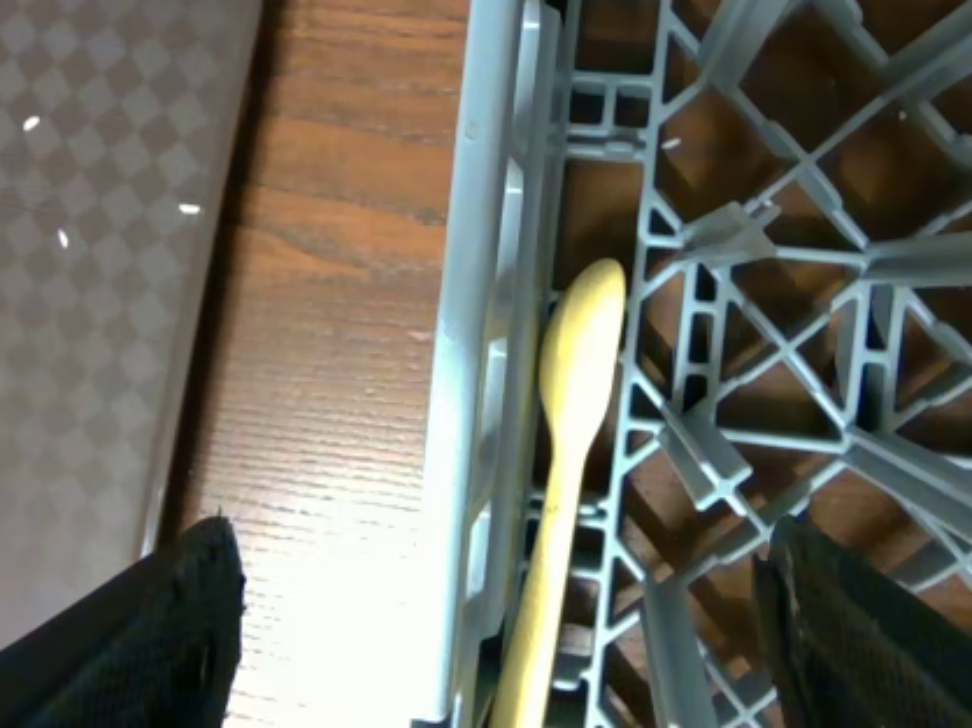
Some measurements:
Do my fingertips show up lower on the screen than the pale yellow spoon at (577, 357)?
yes

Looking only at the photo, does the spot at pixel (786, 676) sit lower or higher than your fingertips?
lower

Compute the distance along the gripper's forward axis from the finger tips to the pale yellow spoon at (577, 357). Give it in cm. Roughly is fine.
11 cm

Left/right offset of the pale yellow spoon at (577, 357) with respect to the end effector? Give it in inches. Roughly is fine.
1 in to the right

